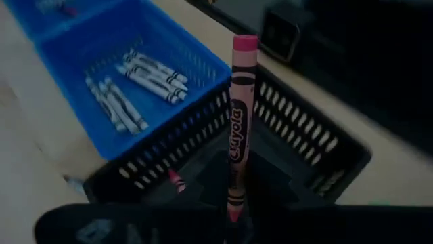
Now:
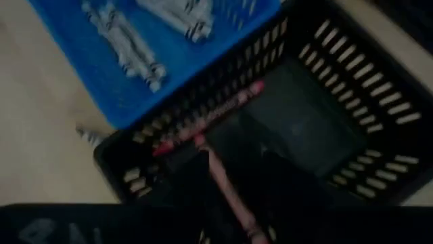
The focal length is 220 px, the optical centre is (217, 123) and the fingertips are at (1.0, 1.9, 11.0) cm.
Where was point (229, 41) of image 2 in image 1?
[196, 96]
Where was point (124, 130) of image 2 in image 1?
[113, 162]
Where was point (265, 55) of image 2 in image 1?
[226, 109]
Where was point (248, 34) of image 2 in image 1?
[210, 90]
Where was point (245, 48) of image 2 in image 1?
[209, 101]
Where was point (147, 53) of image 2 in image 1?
[135, 112]
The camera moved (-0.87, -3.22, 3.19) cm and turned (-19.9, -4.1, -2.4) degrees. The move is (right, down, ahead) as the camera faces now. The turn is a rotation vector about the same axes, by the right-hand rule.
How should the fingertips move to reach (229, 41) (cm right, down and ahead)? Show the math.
In image 1: (196, 96)
Lens distortion: small
Corrected for the turn = (196, 96) rotated by (19.9, 4.1, 2.4) degrees = (213, 11)
Disparity in y = 11 - 41 = -30 px
Pixels from centre = 11 - 123 = -112 px
Depth = (focal length × move down - pixels from centre × move ahead) / disparity = (220 × (-3.22) - (-112) × 3.19) / (-30) = (-708.4 - (-357.28)) / (-30) = -351.12 / (-30) = 11.7 cm
Right of the camera = (x - centre x) × depth / focal length = (229 - 217) × 11.7 / 220 = 0.6 cm
Down from the camera = (y - centre y) × depth / focal length = (41 - 123) × 11.7 / 220 = -4.4 cm
Offset = (right, down, depth) - fingertips = (0.6, -4.4, 11.7) - (1.0, 1.9, 11.0) = (-0.4, -6.3, 0.7) cm
Is that point where the fingertips would close? no
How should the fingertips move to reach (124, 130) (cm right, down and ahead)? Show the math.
In image 1: (113, 162)
Lens distortion: small
Corrected for the turn = (113, 162) rotated by (19.9, 4.1, 2.4) degrees = (132, 81)
Disparity in y = 81 - 130 = -49 px
Pixels from centre = 81 - 123 = -42 px
Depth = (focal length × move down - pixels from centre × move ahead) / disparity = (220 × (-3.22) - (-42) × 3.19) / (-49) = (-708.4 - (-133.98)) / (-49) = -574.42 / (-49) = 11.7 cm
Right of the camera = (x - centre x) × depth / focal length = (124 - 217) × 11.7 / 220 = -4.9 cm
Down from the camera = (y - centre y) × depth / focal length = (130 - 123) × 11.7 / 220 = 0.4 cm
Offset = (right, down, depth) - fingertips = (-4.9, 0.4, 11.7) - (1.0, 1.9, 11.0) = (-5.9, -1.5, 0.7) cm
Is that point where the fingertips would close? no
